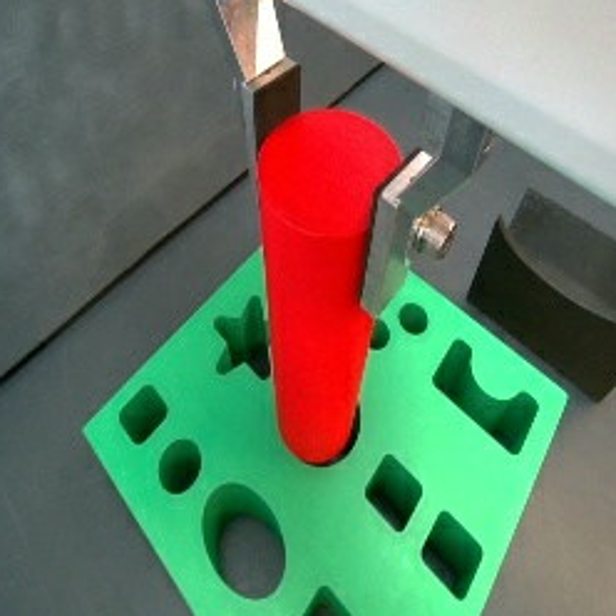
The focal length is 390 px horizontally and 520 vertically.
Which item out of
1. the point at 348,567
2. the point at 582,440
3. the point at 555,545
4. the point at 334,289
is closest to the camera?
the point at 334,289

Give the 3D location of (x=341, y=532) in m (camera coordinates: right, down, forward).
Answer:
(0.019, 0.096, 0.220)

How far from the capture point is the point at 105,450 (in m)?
0.242

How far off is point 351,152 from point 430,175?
1.43 inches

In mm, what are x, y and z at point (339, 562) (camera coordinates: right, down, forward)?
(17, 105, 213)

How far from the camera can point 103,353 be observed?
33.3 centimetres

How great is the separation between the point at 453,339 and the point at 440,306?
0.022m

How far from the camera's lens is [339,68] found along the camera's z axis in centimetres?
51.4

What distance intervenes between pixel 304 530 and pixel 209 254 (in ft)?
0.773

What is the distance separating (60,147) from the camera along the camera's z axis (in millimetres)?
340

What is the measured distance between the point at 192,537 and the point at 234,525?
0.051 m

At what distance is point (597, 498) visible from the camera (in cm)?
27.6

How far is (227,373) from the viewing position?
29.2cm

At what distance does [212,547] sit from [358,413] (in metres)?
0.113

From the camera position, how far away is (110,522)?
26.8 centimetres

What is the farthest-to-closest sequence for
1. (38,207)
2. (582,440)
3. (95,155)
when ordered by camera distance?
(95,155)
(38,207)
(582,440)

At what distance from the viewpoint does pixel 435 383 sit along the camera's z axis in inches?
11.81

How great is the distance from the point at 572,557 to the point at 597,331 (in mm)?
119

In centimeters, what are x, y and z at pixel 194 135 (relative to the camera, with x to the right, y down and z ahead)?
(-12.0, -13.7, 40.9)

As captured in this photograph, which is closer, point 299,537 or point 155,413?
point 299,537

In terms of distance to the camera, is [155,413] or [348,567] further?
[155,413]

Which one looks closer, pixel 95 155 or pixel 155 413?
pixel 155 413

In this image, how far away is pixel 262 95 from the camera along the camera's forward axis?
136mm
